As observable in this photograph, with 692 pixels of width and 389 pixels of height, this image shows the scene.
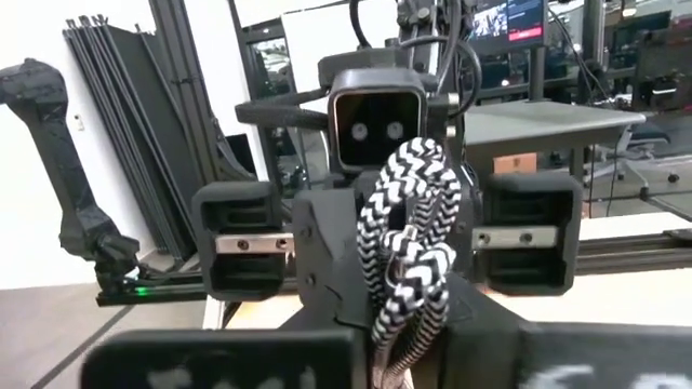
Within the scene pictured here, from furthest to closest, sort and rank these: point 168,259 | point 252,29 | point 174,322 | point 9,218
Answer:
point 252,29
point 168,259
point 9,218
point 174,322

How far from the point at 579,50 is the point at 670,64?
63.37 inches

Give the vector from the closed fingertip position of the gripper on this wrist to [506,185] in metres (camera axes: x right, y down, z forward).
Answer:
(0.055, -0.022, 0.040)

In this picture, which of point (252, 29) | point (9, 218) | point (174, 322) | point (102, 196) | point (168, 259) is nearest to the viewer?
point (174, 322)

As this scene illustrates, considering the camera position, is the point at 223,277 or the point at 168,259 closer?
the point at 223,277

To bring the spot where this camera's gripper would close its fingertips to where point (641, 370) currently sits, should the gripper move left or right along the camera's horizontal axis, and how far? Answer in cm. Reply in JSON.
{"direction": "right", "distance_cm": 1.9}

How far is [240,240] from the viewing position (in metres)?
0.16

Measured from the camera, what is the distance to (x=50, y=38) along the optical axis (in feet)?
7.02

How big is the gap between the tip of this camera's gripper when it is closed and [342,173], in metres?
0.07

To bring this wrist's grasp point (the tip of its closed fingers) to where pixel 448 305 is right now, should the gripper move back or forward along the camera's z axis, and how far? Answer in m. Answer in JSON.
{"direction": "back", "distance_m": 0.044}

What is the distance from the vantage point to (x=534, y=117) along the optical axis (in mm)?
1016

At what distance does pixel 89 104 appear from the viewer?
2.37m

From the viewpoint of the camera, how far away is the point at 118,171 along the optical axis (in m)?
2.57

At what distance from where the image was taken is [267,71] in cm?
349.8

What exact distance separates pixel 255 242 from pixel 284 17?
3.09 meters

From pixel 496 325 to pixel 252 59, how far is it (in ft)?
12.54

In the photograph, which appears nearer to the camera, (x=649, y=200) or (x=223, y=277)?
(x=223, y=277)

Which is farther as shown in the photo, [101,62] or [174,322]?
[101,62]

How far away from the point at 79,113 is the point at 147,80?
0.48 metres

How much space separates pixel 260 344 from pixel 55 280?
2.99 m

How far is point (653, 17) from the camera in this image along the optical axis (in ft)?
9.36

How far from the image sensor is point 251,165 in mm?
3568

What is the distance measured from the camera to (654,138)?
2.81m

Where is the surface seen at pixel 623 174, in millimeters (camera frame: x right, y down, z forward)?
(2293, -164, 2936)

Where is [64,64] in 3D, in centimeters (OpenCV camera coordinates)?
(-185.1, -83.1, 221.7)

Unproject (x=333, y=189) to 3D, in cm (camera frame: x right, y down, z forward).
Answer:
(-0.9, -0.2, 17.1)

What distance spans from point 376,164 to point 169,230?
9.400 ft
